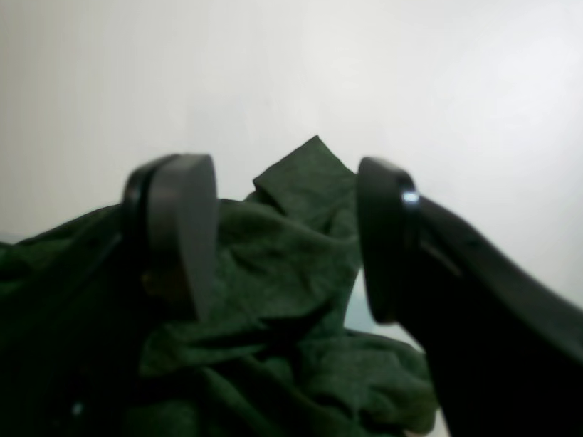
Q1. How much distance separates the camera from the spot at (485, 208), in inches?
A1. The spot at (485, 208) sits about 8.1 inches away.

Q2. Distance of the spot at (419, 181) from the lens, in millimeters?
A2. 216 millimeters or so.

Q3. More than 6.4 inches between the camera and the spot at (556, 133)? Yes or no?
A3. yes

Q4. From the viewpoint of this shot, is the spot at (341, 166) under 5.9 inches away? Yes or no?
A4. no

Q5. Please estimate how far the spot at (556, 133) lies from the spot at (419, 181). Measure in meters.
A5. Just about 0.076 meters.

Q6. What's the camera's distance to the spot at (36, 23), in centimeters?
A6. Maybe 31.2 centimeters.

